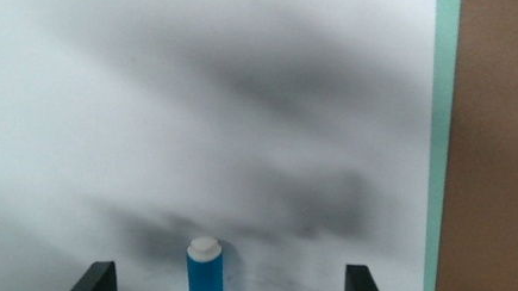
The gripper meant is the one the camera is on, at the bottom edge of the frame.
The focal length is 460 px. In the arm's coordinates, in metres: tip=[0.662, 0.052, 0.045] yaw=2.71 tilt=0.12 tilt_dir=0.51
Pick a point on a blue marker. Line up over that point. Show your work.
Blue marker: pixel (205, 252)
Going straight down, the gripper lands at: (247, 224)
Gap right in the picture ≈ -0.018 m
Gap up in the picture ≈ -0.011 m
Picture right, in the arm's axes = (cos(yaw), sin(yaw)) = (cos(2.71), sin(2.71)) = (-0.908, 0.418)
Picture up, in the arm's axes = (-sin(yaw), cos(yaw)) = (-0.418, -0.908)
Move = gap right · picture right + gap up · picture up = -0.018 · (-0.908, 0.418) + (-0.011) · (-0.418, -0.908) = (0.021, 0.002) m
Target = tip + move = (0.662, 0.052) + (0.021, 0.002) = (0.683, 0.054) m
Distance to move = √(0.021² + 0.002²) = 0.021 m
Lined up to begin with (within 0.02 m)? 0.021 ≥ 0.02, so no
